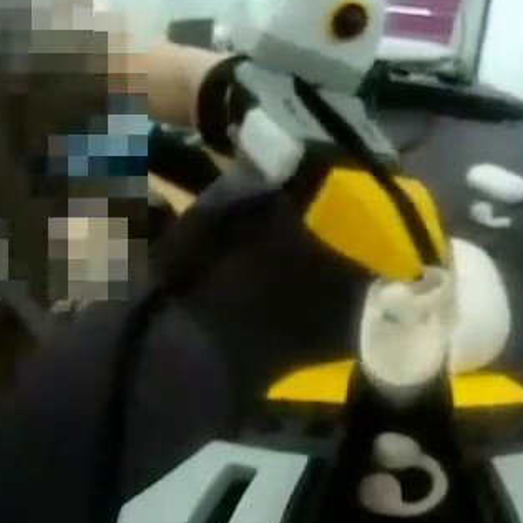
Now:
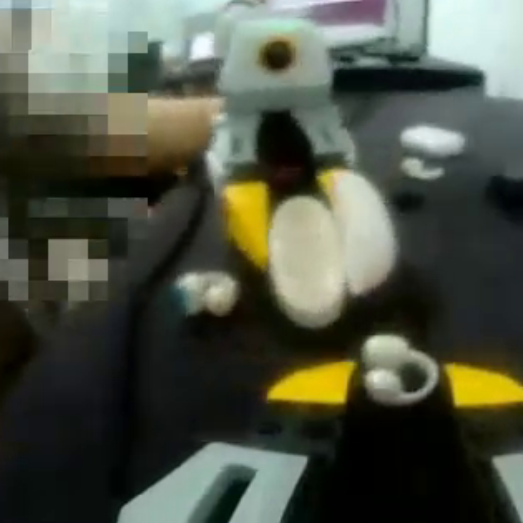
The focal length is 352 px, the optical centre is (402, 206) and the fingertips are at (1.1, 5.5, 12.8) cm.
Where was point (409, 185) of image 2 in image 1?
[475, 230]
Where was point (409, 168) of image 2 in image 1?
[478, 213]
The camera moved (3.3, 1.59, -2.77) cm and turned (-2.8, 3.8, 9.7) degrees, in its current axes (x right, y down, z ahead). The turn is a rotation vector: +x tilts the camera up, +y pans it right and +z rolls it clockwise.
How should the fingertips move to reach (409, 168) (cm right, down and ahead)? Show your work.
Match in image 1: (478, 213)
Lens distortion: small
Corrected for the turn = (478, 213) rotated by (2.8, -3.8, -9.7) degrees = (453, 185)
Disparity in x = 453 - 409 = 44 px
Pixels from centre = 453 - 402 = 51 px
Depth = (focal length * move right - pixels from centre * move ahead) / disparity = (352 * 3.3 - 51 * (-2.77)) / 44 = (1161.6 - (-141.27)) / 44 = 1302.87 / 44 = 29.6 cm
Right of the camera = (x - centre x) * depth / focal length = (409 - 402) * 29.6 / 352 = 0.6 cm
Down from the camera = (y - centre y) * depth / focal length = (168 - 206) * 29.6 / 352 = -3.2 cm
From the fingertips = (right, down, depth) - fingertips = (0.6, -3.2, 29.6) - (1.1, 5.5, 12.8) = (-0.5, -8.7, 16.8) cm
Between the fingers? no
